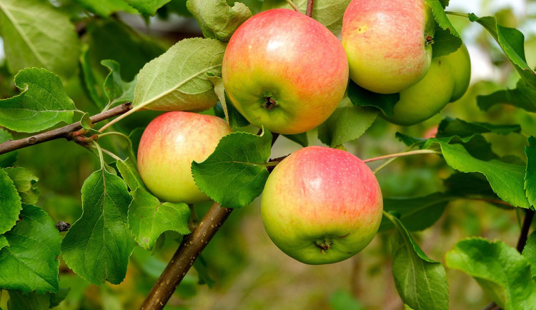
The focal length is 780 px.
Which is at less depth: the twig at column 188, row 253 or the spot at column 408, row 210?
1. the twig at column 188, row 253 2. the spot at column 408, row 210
1. the twig at column 188, row 253
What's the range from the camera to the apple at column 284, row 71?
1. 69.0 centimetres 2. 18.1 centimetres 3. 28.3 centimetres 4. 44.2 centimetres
4. 44.2 centimetres
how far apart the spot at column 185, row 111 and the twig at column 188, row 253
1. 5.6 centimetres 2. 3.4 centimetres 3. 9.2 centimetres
3. 9.2 centimetres
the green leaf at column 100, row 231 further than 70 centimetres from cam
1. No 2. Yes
1. No
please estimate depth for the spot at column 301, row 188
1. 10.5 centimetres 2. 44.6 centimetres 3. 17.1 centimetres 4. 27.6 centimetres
2. 44.6 centimetres
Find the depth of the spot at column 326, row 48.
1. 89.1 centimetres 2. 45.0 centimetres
2. 45.0 centimetres
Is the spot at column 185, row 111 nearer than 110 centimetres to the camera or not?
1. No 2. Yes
2. Yes
